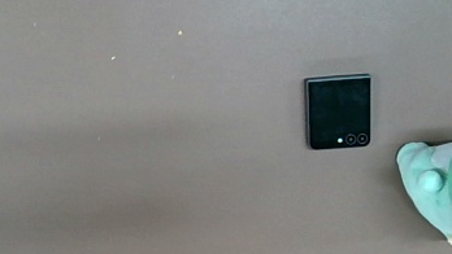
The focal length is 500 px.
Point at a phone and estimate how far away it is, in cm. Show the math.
Position in the image: (338, 101)
Opposite edges: (337, 76), (340, 147)
Size in pixels = √((340 − 337)² + (147 − 76)²) = 71 px
Physical size ≈ 8.2 cm
Depth = focal length × physical size / size in pixels = 500 × 8.2 / 71 = 57.7 cm
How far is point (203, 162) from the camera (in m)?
0.609
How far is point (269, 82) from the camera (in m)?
0.583
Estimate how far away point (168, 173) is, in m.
0.615
